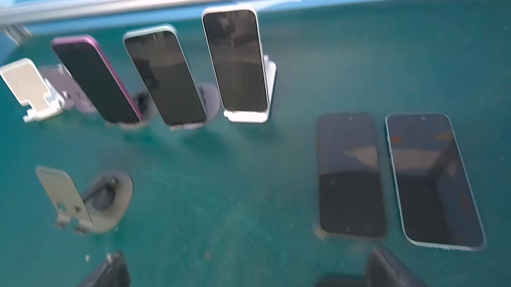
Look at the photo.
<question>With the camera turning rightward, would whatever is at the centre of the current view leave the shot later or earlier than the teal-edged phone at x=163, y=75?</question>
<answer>later</answer>
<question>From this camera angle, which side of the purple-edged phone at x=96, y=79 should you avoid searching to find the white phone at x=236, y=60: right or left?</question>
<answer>left</answer>
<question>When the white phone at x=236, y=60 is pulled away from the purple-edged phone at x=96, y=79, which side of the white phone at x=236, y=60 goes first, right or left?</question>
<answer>right</answer>
